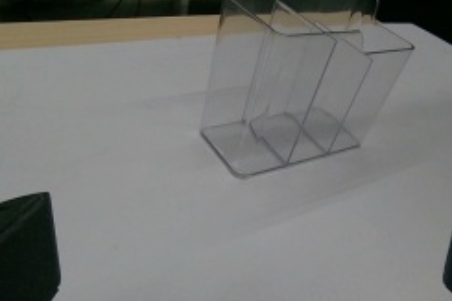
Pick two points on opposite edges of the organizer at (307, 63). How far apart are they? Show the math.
Physical span ~ 13.2 cm
Edges: (209, 84), (393, 84)
Span in the image = 393 - 209 = 184 px
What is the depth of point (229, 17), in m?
0.235
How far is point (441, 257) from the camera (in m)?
0.259
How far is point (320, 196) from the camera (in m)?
0.279
